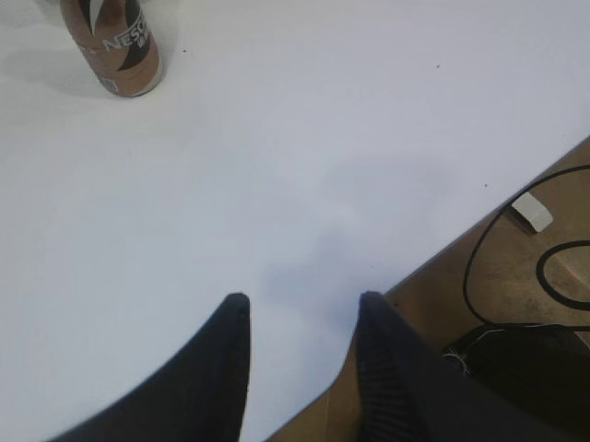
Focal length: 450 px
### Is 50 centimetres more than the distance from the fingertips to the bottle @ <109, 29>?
Yes.

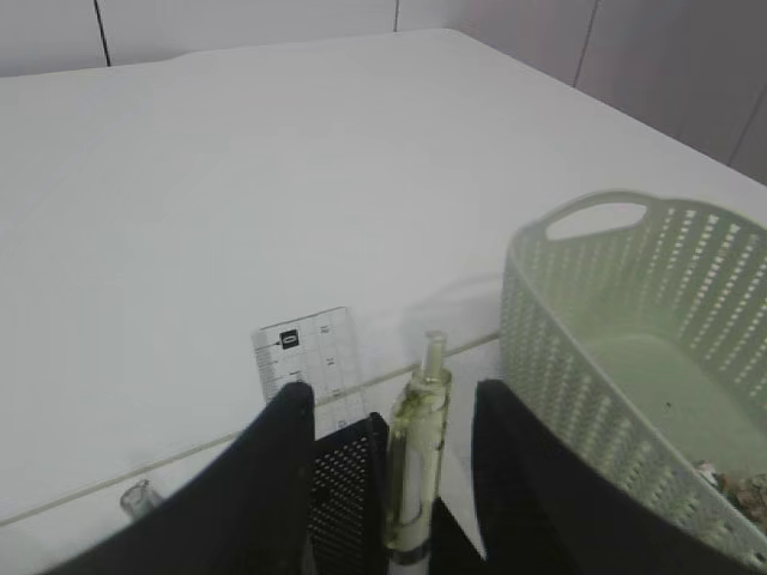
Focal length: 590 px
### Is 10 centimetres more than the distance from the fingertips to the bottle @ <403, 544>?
Yes.

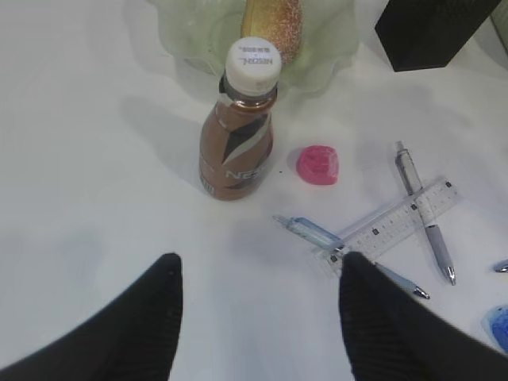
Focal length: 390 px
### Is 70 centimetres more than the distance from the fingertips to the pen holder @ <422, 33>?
Yes.

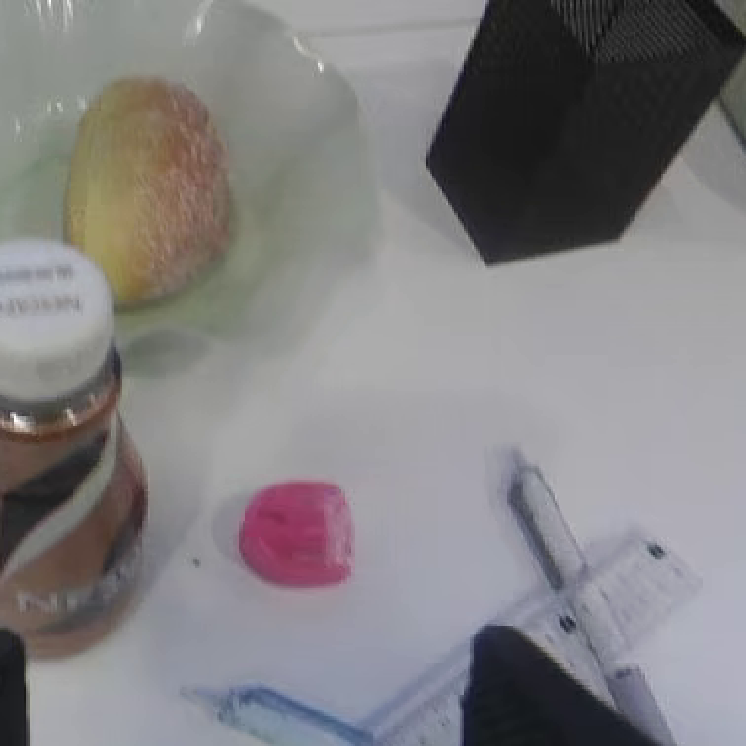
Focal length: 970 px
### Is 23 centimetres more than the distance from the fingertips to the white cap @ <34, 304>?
Yes.

